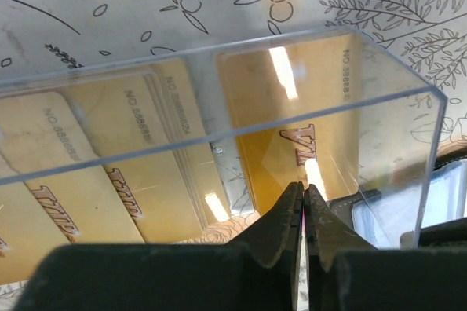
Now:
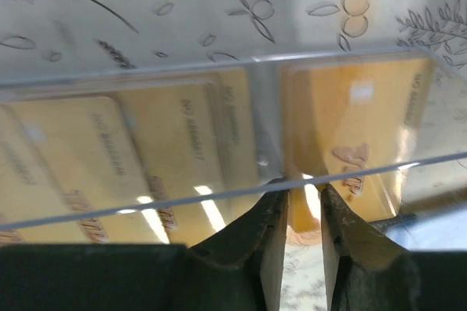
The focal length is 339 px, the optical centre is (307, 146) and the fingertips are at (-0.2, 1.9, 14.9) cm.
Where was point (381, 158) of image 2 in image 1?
[328, 135]
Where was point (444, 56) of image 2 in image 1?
[373, 32]
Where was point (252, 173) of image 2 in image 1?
[208, 160]
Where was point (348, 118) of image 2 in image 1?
[288, 99]
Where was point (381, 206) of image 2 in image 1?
[341, 184]
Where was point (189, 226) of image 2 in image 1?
[154, 214]
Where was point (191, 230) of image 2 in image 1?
[157, 218]
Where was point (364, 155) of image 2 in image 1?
[312, 133]
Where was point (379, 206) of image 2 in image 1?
[340, 184]
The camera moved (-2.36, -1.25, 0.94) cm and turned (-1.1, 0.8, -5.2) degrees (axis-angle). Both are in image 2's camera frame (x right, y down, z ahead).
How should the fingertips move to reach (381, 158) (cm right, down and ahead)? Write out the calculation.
In image 1: (328, 135)
Lens distortion: small
Without the rotation = (328, 135) rotated by (1.1, -0.8, 5.2) degrees = (324, 130)
Shift in x = 324 - 381 = -57 px
Pixels from centre = 324 - 307 = 17 px
Depth = (focal length * move right - pixels from centre * move ahead) / shift = (339 * (-2.36) - 17 * 0.94) / (-57) = (-800.04 - 15.98) / (-57) = -816.02 / (-57) = 14.3 cm
Right of the camera = (x - centre x) * depth / focal length = (381 - 307) * 14.3 / 339 = 3.1 cm
Down from the camera = (y - centre y) * depth / focal length = (158 - 146) * 14.3 / 339 = 0.5 cm
From the fingertips = (right, down, depth) - fingertips = (3.1, 0.5, 14.3) - (-0.2, 1.9, 14.9) = (3.3, -1.4, -0.6) cm
Between the fingers? maybe
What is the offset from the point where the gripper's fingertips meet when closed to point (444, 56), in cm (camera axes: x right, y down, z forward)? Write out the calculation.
In image 1: (373, 32)
Lens distortion: small
Without the rotation = (373, 32) rotated by (1.1, -0.8, 5.2) degrees = (379, 31)
Shift in x = 379 - 444 = -65 px
Pixels from centre = 379 - 307 = 72 px
Depth = (focal length * move right - pixels from centre * move ahead) / shift = (339 * (-2.36) - 72 * 0.94) / (-65) = (-800.04 - 67.68) / (-65) = -867.72 / (-65) = 13.3 cm
Right of the camera = (x - centre x) * depth / focal length = (444 - 307) * 13.3 / 339 = 5.4 cm
Down from the camera = (y - centre y) * depth / focal length = (56 - 146) * 13.3 / 339 = -3.5 cm
From the fingertips = (right, down, depth) - fingertips = (5.4, -3.5, 13.3) - (-0.2, 1.9, 14.9) = (5.6, -5.4, -1.6) cm
Between the fingers? no
